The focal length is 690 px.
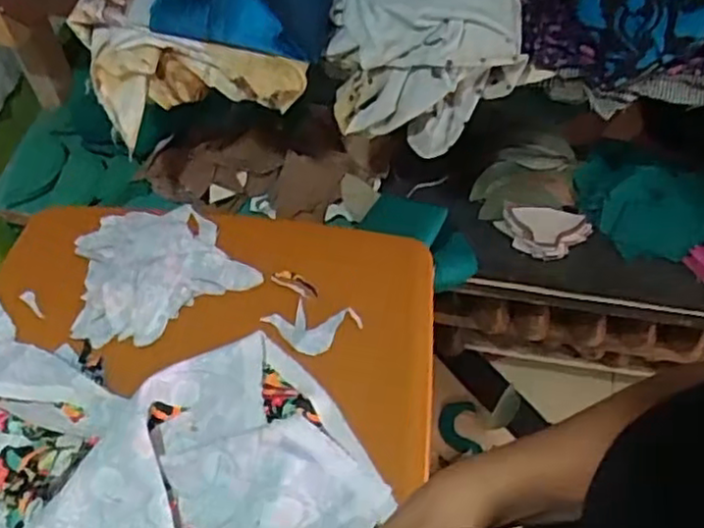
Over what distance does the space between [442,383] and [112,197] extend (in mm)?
773

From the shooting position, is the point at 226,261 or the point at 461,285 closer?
the point at 226,261

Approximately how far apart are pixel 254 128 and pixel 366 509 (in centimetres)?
60.0

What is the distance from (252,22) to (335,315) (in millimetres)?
308

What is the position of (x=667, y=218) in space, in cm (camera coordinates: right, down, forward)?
(40.0, -5.8, 87.6)

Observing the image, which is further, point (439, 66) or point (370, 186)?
point (370, 186)

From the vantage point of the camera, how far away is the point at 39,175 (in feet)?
3.261

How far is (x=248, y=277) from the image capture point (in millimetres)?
737

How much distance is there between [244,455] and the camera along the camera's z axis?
1.949 ft

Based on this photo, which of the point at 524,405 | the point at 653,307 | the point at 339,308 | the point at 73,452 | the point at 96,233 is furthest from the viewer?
the point at 524,405

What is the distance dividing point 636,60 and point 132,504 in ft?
1.946

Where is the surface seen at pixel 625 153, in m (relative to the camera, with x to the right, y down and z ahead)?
(0.385, -0.156, 0.967)

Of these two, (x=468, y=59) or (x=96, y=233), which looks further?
(x=96, y=233)

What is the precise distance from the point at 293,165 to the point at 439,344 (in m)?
0.504

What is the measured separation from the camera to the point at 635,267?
862 mm

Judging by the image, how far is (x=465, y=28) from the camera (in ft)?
2.090

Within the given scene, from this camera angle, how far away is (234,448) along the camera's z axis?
59.4cm

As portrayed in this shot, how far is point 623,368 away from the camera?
1.236 m

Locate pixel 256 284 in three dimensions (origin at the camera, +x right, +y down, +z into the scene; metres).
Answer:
(-0.101, 0.021, 0.735)

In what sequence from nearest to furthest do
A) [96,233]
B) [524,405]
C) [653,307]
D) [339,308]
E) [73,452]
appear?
[73,452]
[339,308]
[96,233]
[653,307]
[524,405]

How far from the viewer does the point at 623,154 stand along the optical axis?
3.159 ft

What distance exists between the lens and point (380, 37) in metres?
0.661

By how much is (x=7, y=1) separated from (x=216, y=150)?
30.9 cm
